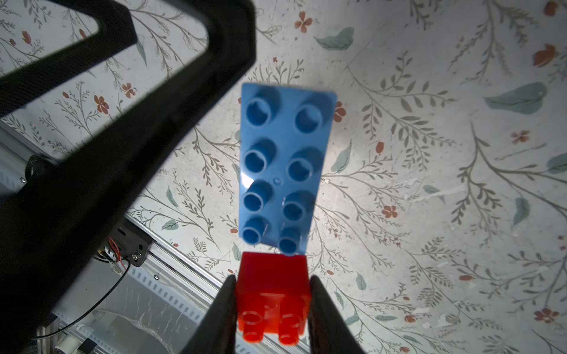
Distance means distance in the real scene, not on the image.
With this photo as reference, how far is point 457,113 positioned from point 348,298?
0.717 ft

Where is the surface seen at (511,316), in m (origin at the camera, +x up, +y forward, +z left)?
(-0.137, 0.204, -0.242)

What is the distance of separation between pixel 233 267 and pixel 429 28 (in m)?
0.307

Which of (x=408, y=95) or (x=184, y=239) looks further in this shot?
(x=184, y=239)

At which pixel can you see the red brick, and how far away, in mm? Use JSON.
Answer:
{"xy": [271, 293], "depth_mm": 78}

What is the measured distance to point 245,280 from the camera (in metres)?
0.083

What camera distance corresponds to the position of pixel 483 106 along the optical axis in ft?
0.475

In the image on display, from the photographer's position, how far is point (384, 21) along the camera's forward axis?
14.0 centimetres

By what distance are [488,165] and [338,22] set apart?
159 mm

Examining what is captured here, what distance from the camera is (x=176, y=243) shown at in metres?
0.290

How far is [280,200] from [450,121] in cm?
16.0

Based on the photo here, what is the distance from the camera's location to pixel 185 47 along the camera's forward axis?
0.180 m

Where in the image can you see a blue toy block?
[284, 159]

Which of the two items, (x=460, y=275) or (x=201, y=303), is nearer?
(x=460, y=275)

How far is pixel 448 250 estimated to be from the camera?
0.193 meters

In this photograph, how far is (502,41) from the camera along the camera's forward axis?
0.130m

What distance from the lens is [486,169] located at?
159 millimetres

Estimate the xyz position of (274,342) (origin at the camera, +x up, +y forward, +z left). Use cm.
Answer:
(-25.7, 32.4, 0.1)

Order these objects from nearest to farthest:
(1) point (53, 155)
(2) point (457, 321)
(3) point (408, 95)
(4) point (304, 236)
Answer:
1. (4) point (304, 236)
2. (3) point (408, 95)
3. (2) point (457, 321)
4. (1) point (53, 155)
